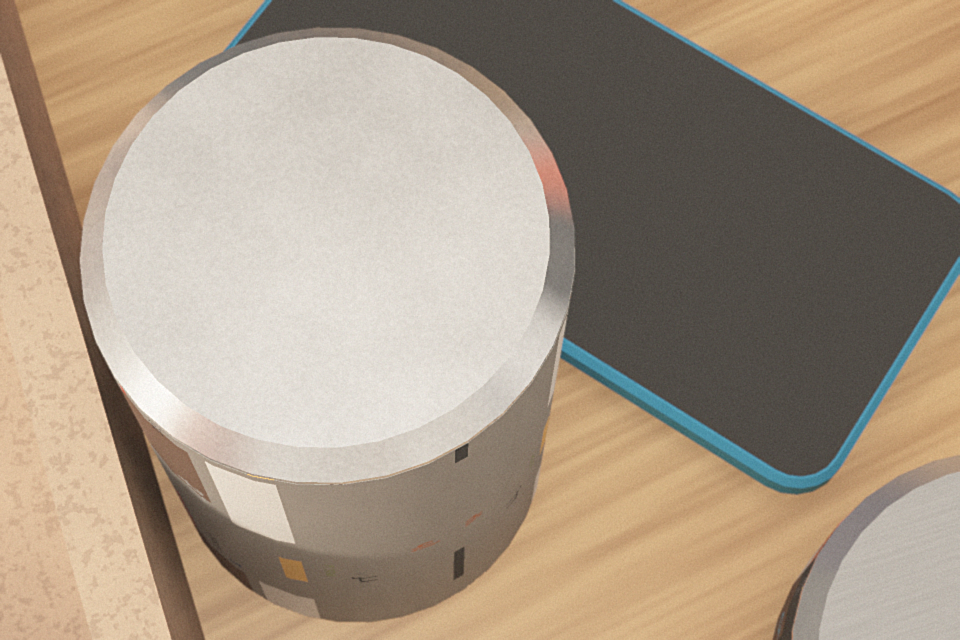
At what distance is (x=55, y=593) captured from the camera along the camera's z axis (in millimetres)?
354

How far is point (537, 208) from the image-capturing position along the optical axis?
0.268 m

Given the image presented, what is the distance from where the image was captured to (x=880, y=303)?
1.224 ft

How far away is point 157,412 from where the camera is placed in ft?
0.849

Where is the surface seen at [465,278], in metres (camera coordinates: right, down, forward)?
(-0.002, -0.006, 0.264)

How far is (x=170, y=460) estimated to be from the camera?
11.08 inches

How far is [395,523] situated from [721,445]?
0.331 feet

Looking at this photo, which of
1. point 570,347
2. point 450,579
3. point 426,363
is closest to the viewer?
point 426,363

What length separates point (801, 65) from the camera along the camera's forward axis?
0.402m

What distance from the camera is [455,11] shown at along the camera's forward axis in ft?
1.298

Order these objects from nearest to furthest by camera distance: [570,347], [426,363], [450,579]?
[426,363], [450,579], [570,347]

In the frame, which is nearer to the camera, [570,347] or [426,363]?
[426,363]

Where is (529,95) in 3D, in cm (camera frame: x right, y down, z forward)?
(1.1, -4.8, 38.9)

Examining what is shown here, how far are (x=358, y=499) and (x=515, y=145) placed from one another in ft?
0.190

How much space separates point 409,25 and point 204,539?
12.3 centimetres

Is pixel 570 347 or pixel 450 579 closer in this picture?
pixel 450 579

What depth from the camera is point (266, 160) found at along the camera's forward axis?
0.885ft

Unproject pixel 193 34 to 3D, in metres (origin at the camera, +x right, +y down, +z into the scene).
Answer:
(-0.064, -0.064, 0.402)

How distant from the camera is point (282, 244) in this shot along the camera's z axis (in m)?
0.265

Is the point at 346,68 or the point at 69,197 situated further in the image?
the point at 69,197

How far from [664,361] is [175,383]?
137 millimetres
